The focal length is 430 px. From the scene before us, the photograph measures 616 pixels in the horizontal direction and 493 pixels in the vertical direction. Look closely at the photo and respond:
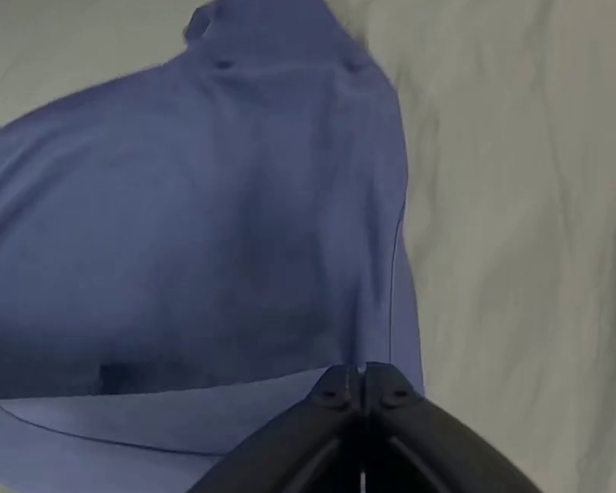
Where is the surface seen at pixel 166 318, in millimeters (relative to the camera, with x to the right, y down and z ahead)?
(-92, 48, 275)

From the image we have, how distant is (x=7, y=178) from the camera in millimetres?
399

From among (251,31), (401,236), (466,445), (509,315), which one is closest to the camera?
(466,445)

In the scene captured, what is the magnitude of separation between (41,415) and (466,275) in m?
0.247

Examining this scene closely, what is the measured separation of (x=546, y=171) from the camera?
0.258m

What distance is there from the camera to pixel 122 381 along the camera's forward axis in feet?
0.855

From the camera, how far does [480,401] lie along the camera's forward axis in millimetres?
208

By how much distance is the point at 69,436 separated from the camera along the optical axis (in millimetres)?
188

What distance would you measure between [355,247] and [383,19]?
0.815 ft

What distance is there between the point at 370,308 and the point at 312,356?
41 mm

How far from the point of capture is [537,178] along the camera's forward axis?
25.7 cm

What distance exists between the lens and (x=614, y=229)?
8.97 inches

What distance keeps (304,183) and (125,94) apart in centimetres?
24.8

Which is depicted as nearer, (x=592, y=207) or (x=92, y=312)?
(x=592, y=207)

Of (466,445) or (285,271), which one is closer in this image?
(466,445)

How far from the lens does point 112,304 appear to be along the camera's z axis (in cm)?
29.1

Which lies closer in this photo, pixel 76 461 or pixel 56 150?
pixel 76 461

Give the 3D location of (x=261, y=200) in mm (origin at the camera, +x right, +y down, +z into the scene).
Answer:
(-32, -31, 296)

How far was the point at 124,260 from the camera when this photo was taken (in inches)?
12.02

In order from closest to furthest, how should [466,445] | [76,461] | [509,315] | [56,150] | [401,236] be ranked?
1. [466,445]
2. [76,461]
3. [509,315]
4. [401,236]
5. [56,150]

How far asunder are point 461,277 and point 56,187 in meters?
0.355

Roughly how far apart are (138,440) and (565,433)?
208mm

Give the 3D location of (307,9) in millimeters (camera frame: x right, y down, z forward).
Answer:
(-5, -217, 360)
